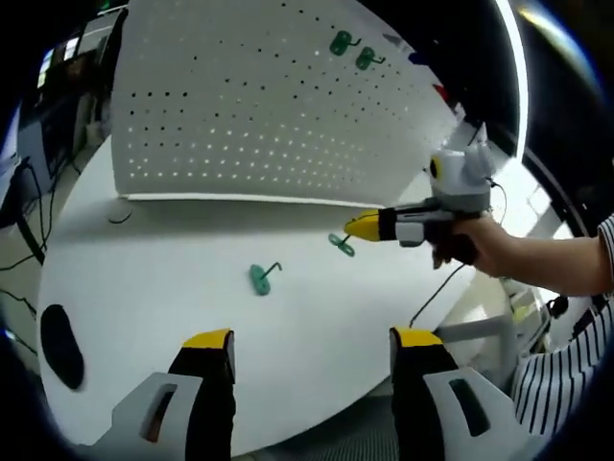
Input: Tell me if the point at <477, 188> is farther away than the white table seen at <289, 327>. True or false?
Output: False
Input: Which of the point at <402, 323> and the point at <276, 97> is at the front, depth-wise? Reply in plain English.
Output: The point at <276, 97> is nearer the lens.
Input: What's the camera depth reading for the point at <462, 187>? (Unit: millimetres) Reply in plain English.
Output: Roughly 160 mm.
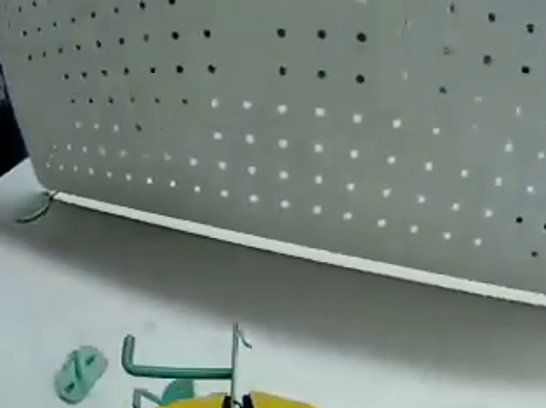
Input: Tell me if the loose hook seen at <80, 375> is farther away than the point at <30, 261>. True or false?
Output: False
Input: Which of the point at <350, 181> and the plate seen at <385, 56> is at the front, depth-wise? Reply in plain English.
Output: The plate seen at <385, 56> is nearer the lens.
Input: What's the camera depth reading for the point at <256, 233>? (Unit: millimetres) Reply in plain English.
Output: Roughly 317 mm.
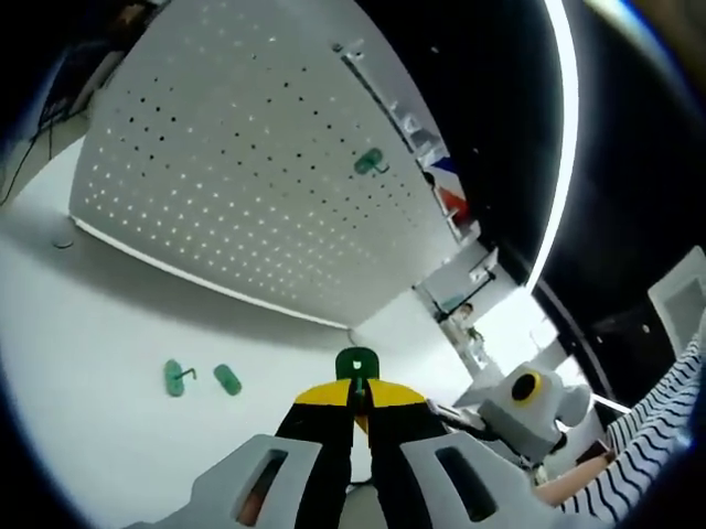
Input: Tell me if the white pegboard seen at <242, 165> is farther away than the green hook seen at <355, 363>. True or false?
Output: True
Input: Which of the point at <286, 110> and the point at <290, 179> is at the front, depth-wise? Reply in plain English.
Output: The point at <286, 110> is nearer the lens.
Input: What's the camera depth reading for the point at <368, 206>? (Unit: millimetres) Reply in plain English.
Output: Roughly 359 mm.
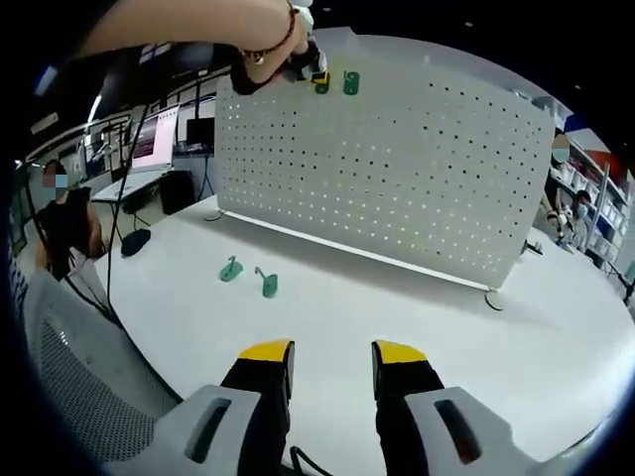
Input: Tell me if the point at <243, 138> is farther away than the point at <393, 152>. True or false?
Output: True
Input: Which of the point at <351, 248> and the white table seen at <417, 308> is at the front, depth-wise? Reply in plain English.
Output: The white table seen at <417, 308> is nearer the lens.
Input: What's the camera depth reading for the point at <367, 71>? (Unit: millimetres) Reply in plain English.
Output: Roughly 252 mm.
